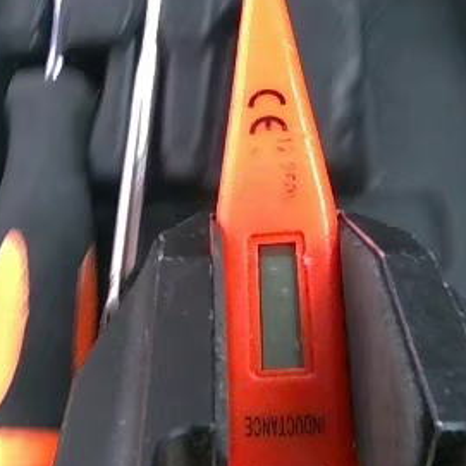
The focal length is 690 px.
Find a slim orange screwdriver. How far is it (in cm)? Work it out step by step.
Position in the image: (265, 217)
Endpoints: (221, 246), (338, 242)
Span in the image = √((338 - 221)² + (246 - 242)²) = 117 px
Physical span ≈ 1.5 cm
Depth = focal length · physical span / span in the image = 690 · 1.5 / 117 = 8.8 cm
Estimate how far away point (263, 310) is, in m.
0.085
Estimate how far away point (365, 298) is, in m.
0.078
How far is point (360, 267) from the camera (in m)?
0.082
